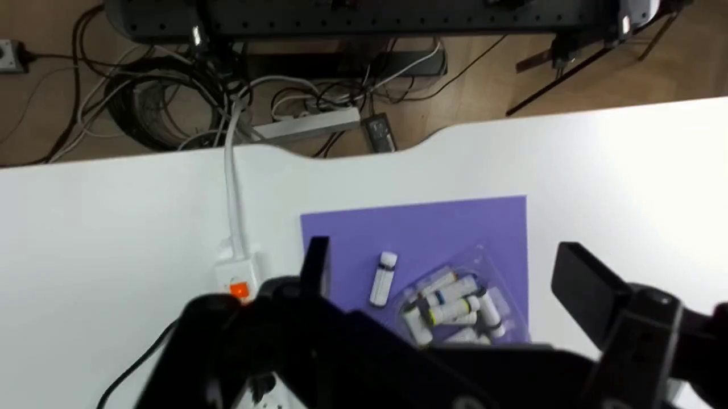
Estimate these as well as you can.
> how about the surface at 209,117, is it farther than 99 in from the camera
No
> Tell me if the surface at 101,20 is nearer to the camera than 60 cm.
No
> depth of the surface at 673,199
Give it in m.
0.631 m
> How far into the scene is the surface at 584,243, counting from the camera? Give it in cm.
62.4 cm
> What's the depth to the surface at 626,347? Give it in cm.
8.7 cm
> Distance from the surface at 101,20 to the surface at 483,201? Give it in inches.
55.6 in
